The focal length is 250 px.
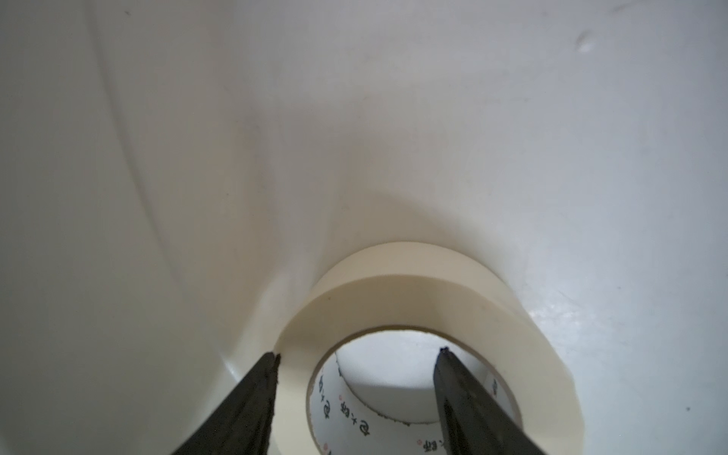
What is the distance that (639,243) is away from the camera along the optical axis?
97mm

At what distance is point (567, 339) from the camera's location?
111 millimetres

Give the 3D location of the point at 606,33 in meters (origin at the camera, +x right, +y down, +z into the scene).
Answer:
(0.083, -0.060, 0.086)

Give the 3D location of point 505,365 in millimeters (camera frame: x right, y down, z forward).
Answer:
(47, 44, 83)

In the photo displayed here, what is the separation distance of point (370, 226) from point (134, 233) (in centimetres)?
8.6

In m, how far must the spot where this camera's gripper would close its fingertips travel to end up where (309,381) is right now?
0.02

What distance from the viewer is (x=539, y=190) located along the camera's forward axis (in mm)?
100

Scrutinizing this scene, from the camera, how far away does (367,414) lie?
5.41 inches

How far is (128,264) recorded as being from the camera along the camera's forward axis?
79 mm

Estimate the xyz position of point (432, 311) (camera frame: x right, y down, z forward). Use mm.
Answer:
(24, 27, 85)

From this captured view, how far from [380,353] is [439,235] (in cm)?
6.7

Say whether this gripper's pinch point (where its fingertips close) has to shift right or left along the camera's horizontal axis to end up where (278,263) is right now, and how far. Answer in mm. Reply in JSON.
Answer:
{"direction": "left", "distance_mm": 42}

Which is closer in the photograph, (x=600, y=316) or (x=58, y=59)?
(x=58, y=59)

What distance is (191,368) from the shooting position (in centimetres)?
9.5

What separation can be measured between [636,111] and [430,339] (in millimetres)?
116

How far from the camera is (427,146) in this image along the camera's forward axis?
0.347ft

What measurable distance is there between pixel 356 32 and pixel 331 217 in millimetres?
73

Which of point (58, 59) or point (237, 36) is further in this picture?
point (237, 36)

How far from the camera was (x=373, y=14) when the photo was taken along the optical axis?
0.10m

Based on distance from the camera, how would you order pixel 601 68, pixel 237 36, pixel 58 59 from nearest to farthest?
pixel 58 59 → pixel 601 68 → pixel 237 36

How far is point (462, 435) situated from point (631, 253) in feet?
0.30

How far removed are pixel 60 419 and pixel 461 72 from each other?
154mm

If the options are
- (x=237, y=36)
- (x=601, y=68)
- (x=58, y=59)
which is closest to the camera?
(x=58, y=59)

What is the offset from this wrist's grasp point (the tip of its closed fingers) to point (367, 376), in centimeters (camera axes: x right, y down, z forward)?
(0.3, 2.8, 4.4)

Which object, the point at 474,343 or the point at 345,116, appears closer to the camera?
the point at 474,343

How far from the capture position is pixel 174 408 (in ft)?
0.29

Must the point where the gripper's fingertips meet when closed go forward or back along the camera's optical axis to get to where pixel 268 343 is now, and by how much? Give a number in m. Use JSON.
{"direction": "forward", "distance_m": 0.033}
